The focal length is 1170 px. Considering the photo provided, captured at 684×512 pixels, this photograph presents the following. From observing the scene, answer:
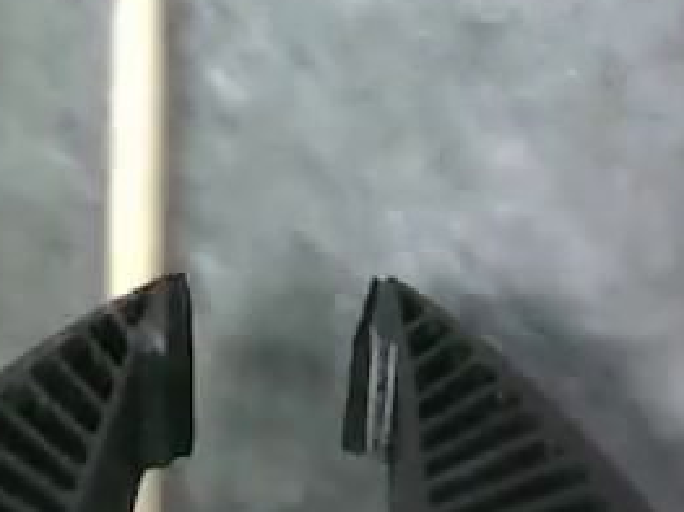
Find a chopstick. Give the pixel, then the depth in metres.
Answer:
(136, 102), 0.140 metres

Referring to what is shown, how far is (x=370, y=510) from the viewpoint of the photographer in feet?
0.46

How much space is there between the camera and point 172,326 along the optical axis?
0.394 feet

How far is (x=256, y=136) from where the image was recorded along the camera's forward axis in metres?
0.14

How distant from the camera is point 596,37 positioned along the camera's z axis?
146mm

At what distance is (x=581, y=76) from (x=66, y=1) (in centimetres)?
6.5

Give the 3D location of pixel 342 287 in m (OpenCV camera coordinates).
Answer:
(0.000, 0.004, 0.142)

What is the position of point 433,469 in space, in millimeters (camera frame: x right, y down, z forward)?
(8, 18, 103)

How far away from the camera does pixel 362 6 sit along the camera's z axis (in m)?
0.14

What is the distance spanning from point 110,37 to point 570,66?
0.189 feet

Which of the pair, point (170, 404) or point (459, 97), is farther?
point (459, 97)

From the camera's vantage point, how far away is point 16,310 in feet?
0.46

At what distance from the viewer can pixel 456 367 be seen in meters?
0.12

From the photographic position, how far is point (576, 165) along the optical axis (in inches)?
5.70

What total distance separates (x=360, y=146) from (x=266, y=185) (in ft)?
0.04

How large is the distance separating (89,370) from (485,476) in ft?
0.13

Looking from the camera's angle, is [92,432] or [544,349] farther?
[544,349]
